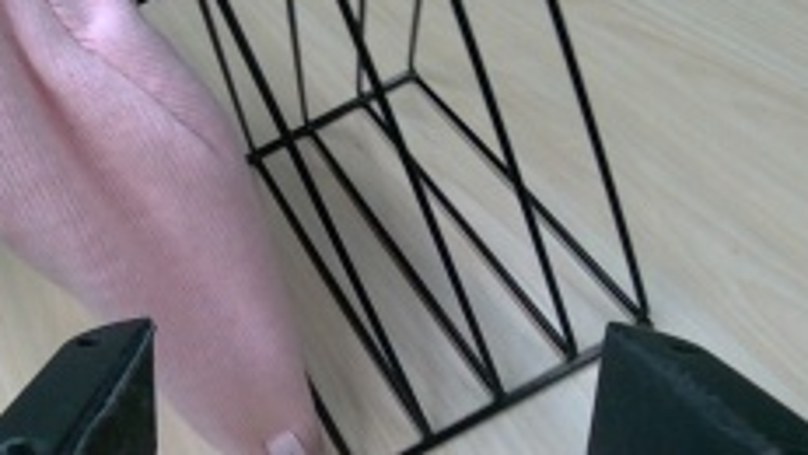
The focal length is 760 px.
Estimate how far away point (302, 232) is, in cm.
36.3
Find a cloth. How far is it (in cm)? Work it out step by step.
Position in the image: (117, 194)
Opposite edges: (26, 257), (214, 105)
Size in pixels = √((214 − 26)² + (257 − 105)²) = 242 px
Actual size ≈ 6.1 cm
Distance from the camera = focal length × actual size / size in pixels = 760 × 6.1 / 242 = 19.2 cm
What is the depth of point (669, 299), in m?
0.297
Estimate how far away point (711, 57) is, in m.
0.359
